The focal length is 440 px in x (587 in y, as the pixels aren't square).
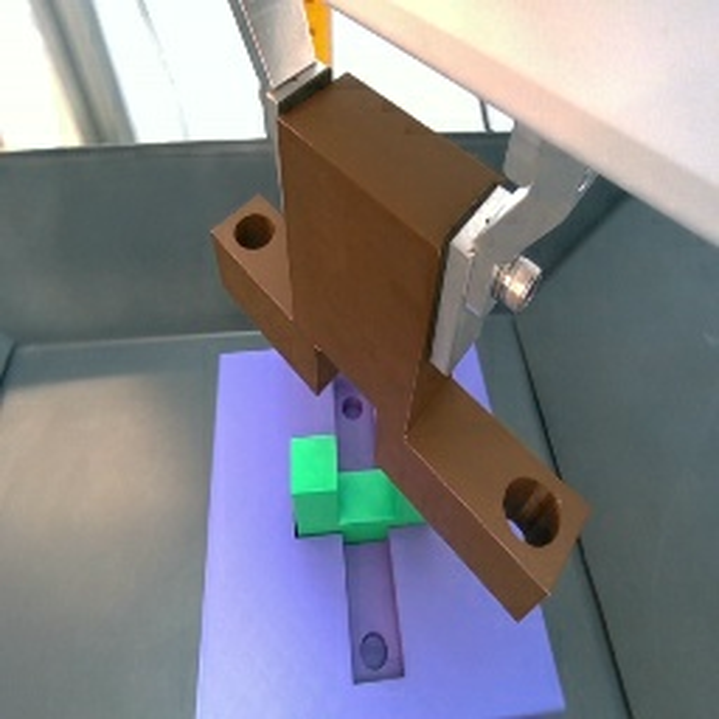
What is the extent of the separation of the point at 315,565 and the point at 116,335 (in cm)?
29.5

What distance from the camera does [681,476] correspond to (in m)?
0.323

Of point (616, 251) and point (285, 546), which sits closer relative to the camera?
point (285, 546)

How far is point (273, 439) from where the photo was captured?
1.154 feet

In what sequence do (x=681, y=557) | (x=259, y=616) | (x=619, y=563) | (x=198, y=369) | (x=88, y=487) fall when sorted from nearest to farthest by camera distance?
(x=259, y=616) < (x=681, y=557) < (x=619, y=563) < (x=88, y=487) < (x=198, y=369)

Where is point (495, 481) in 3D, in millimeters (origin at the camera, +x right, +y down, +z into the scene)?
(51, 32, 154)

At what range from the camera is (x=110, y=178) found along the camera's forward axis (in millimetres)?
366

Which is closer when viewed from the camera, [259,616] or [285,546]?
[259,616]

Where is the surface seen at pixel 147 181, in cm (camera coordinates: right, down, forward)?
(-17.4, -11.4, 37.1)

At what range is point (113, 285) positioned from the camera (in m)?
0.423

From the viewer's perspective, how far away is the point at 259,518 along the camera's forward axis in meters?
0.322

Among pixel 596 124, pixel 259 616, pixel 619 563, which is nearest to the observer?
pixel 596 124

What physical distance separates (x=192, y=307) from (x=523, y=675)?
0.375 m

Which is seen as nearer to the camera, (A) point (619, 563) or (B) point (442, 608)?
(B) point (442, 608)

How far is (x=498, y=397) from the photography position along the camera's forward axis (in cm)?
44.0

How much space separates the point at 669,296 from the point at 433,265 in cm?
35.1

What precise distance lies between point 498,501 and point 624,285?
0.322m

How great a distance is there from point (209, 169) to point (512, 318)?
33.3cm

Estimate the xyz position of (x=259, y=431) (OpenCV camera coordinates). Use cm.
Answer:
(-7.4, 4.4, 35.5)

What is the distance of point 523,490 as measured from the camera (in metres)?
0.162

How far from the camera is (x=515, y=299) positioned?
0.106 metres

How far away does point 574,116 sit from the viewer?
0.066 meters

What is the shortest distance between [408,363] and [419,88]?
0.345 m
